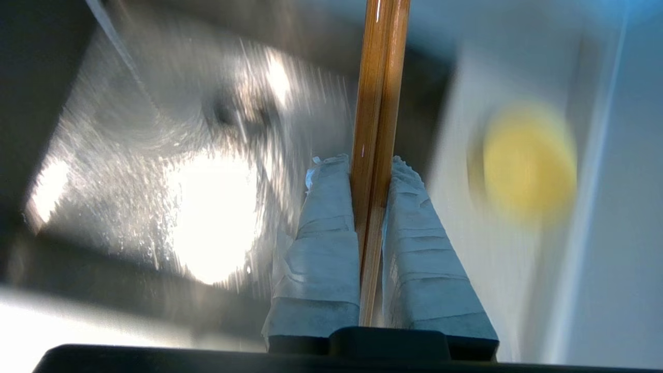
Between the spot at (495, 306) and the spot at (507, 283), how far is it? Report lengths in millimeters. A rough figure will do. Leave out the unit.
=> 30
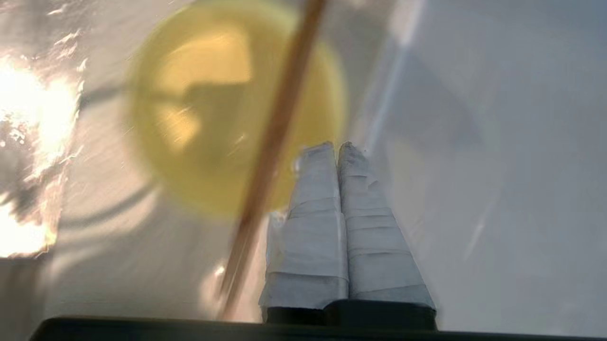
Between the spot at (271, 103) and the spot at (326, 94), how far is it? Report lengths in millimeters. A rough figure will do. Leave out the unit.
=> 40
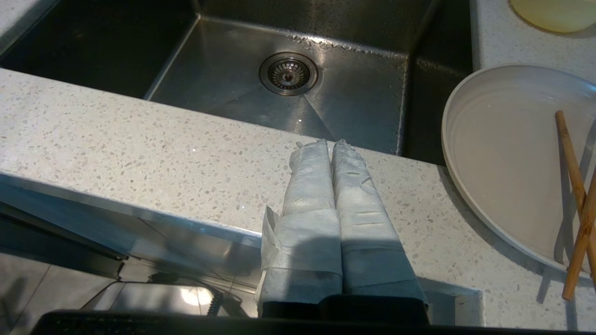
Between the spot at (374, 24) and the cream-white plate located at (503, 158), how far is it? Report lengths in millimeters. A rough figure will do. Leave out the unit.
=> 432
